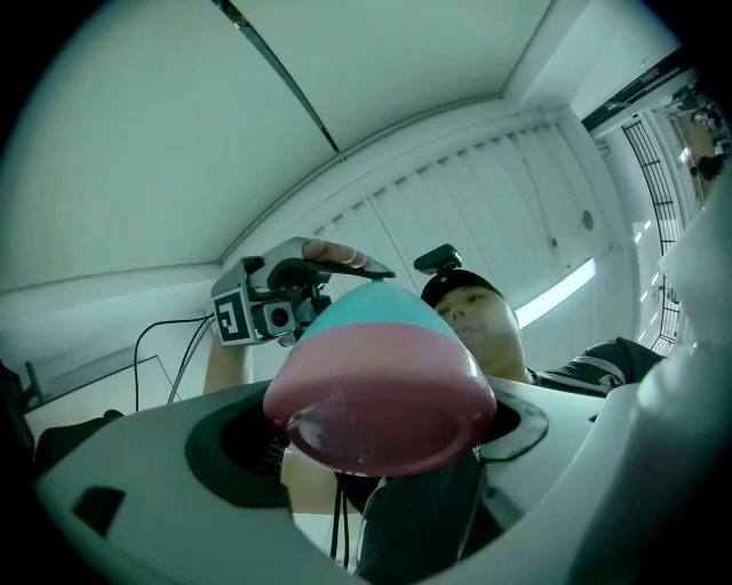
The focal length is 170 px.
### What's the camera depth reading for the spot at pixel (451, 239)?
1.57 metres

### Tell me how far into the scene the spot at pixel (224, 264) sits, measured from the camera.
1.62 metres

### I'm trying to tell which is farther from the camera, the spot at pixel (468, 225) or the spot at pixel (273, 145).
The spot at pixel (468, 225)

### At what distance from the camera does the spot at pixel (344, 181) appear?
1.35 metres

